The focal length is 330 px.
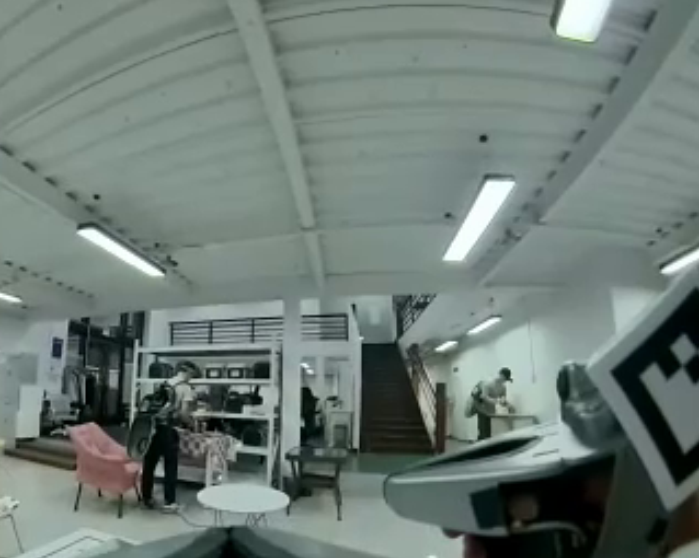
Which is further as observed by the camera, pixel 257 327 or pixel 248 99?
pixel 257 327

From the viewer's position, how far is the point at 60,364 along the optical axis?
12.201 ft

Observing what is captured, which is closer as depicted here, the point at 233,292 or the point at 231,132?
the point at 231,132

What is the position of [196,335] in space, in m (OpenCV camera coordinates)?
(-2.316, 0.822, 4.691)

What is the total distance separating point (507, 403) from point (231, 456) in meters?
4.24

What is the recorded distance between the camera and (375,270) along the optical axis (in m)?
4.42

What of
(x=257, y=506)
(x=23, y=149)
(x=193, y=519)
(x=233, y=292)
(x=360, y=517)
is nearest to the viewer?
(x=257, y=506)

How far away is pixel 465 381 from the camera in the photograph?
585.9 centimetres

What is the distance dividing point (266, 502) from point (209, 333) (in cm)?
377.6

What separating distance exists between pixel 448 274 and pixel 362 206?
6.229 ft

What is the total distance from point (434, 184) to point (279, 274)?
228.1 cm

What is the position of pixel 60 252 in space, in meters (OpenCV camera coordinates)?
(-3.172, -0.507, 2.887)

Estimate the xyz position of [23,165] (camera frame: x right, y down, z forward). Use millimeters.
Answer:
(-2234, -1043, 1699)

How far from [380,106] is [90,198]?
2335 mm

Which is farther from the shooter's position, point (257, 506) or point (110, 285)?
point (110, 285)

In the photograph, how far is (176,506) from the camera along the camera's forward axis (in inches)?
94.02

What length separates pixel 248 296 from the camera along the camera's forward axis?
4.40 m

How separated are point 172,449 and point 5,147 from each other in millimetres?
3066

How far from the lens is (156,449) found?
2569 mm

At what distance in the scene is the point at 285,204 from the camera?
116.94 inches

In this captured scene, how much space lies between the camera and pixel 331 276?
176.04 inches

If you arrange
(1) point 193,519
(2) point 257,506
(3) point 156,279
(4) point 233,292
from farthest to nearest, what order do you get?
(4) point 233,292, (3) point 156,279, (1) point 193,519, (2) point 257,506

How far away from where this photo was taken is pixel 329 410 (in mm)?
4478
